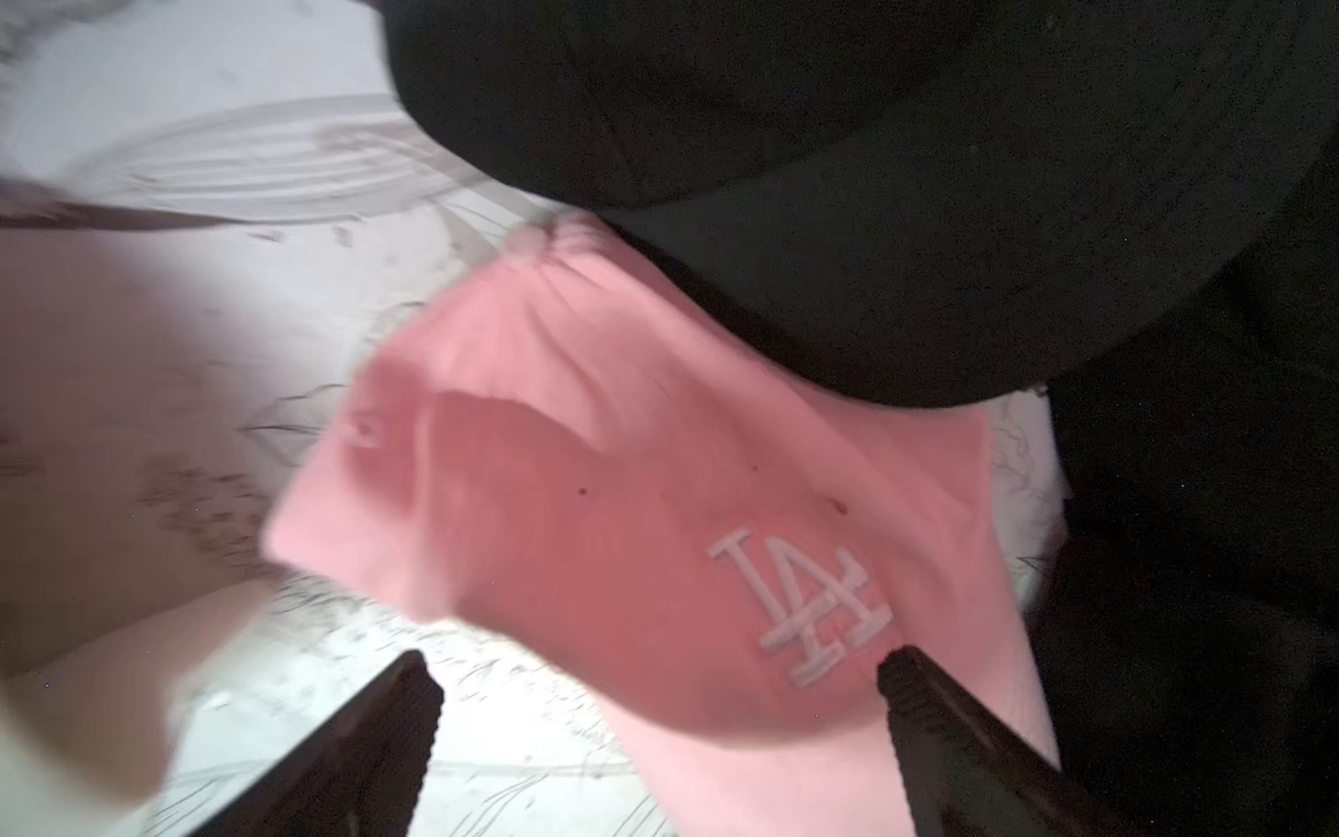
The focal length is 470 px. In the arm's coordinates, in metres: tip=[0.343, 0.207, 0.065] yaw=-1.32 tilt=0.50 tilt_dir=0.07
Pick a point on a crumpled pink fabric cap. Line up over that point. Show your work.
Crumpled pink fabric cap: at (616, 508)
Where the gripper would land: (653, 640)
Gap right in the image ≈ -0.009 m
Gap up in the image ≈ 0.026 m
Image right, in the arm's axes = (cos(yaw), sin(yaw)) = (cos(-1.32), sin(-1.32)) = (0.248, -0.969)
Image up, in the arm's axes = (-sin(yaw), cos(yaw)) = (0.969, 0.248)
Move = gap right · image right + gap up · image up = -0.009 · (0.248, -0.969) + 0.026 · (0.969, 0.248) = (0.023, 0.015) m
Target = tip + move = (0.343, 0.207) + (0.023, 0.015) = (0.366, 0.222) m
Length of the move = √(0.023² + 0.015²) = 0.027 m
Lined up before moving (within 0.02 m)? 0.027 ≥ 0.02, so no
